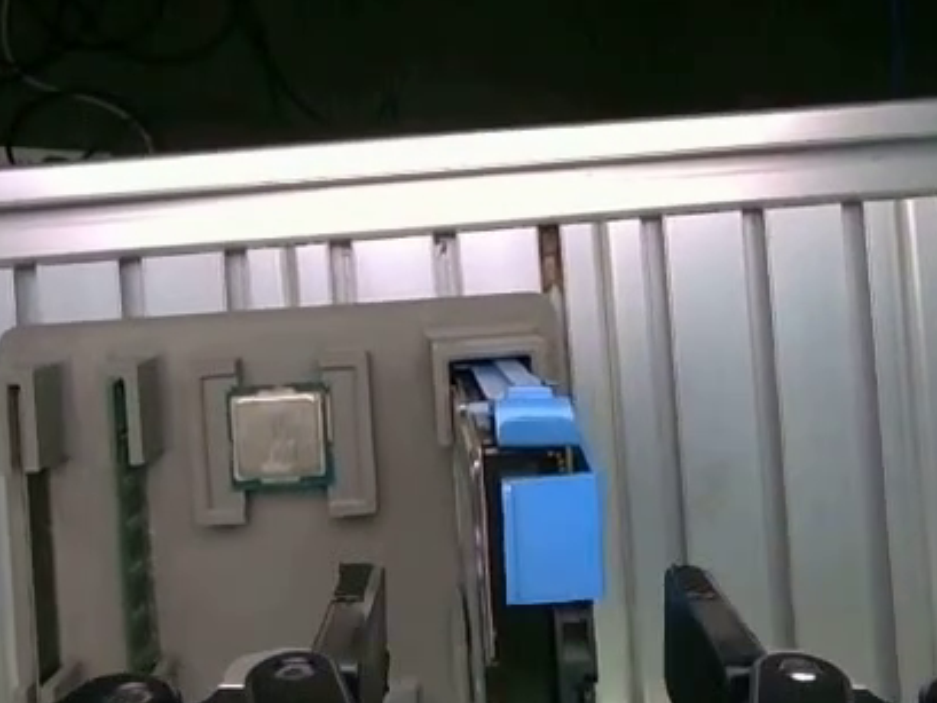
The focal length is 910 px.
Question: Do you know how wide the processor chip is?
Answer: Probably around 0.033 metres.

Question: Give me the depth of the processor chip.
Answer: Close to 0.321 metres.

